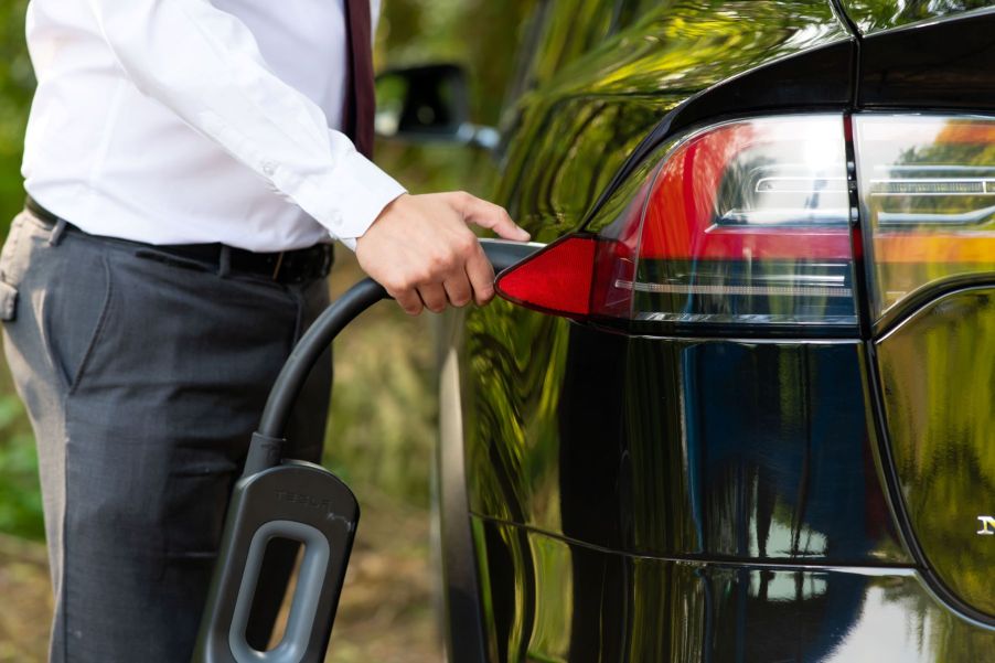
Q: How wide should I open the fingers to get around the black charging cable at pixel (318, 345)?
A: 0.02m.
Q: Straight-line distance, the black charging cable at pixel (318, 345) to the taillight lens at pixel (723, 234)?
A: 0.38m.
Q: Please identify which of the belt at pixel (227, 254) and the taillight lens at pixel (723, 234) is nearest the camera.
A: The taillight lens.
